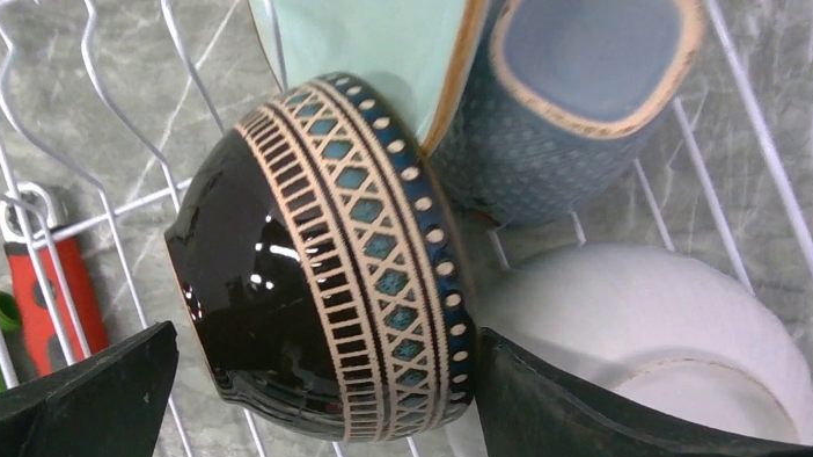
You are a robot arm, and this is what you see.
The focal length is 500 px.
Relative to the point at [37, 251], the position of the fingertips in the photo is lower.
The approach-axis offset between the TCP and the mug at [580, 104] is 1.9 cm.
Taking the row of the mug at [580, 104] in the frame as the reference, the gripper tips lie below it.
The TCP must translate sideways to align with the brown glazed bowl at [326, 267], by 0.3 cm to the right.
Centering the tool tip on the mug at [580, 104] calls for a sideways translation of 5.9 cm to the right.
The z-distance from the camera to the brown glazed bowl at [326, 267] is 10.9 cm.
